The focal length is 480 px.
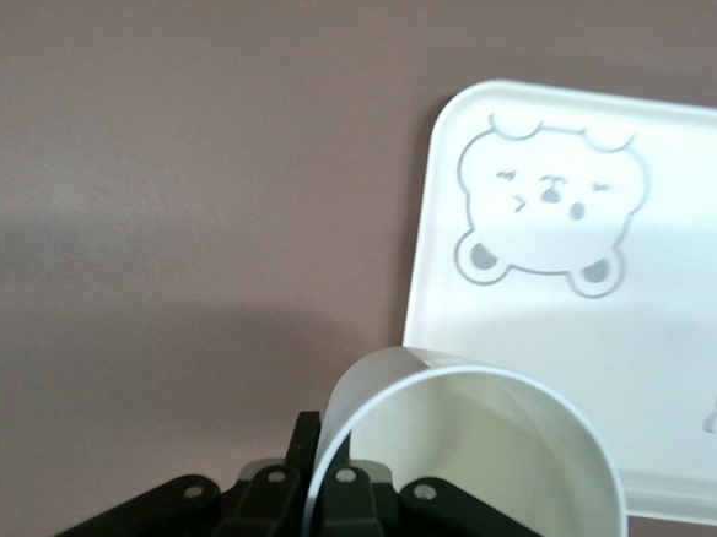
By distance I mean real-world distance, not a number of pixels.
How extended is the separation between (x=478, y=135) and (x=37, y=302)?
0.843ft

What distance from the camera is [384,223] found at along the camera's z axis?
25.8cm

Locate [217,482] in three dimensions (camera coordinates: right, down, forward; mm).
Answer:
(-81, 123, 269)

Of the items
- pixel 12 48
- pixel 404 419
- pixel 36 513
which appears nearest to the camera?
pixel 404 419

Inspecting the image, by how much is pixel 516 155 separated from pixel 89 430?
0.283 m

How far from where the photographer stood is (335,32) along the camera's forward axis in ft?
0.819

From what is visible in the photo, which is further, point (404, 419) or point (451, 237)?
point (451, 237)

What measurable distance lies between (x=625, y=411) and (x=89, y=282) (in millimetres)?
308

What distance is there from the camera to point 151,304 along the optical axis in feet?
0.855

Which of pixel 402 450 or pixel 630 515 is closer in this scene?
pixel 402 450

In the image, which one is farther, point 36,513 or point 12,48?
point 36,513

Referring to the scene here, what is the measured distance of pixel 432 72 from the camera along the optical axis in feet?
0.827

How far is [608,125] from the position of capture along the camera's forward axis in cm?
25.3

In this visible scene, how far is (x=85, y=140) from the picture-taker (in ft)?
0.828

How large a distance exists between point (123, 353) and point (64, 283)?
5.0cm

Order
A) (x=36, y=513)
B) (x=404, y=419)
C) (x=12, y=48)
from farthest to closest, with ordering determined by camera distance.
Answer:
(x=36, y=513) → (x=12, y=48) → (x=404, y=419)

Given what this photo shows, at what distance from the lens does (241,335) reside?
263mm

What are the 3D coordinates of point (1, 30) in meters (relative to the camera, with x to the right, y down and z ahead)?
(-0.186, -0.125, 0.247)

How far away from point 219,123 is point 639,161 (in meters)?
0.224

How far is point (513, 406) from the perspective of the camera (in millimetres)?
173

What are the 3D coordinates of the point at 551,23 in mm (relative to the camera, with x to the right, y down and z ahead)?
(101, -128, 251)

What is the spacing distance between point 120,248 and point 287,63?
134 mm

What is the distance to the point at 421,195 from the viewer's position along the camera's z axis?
0.257 m
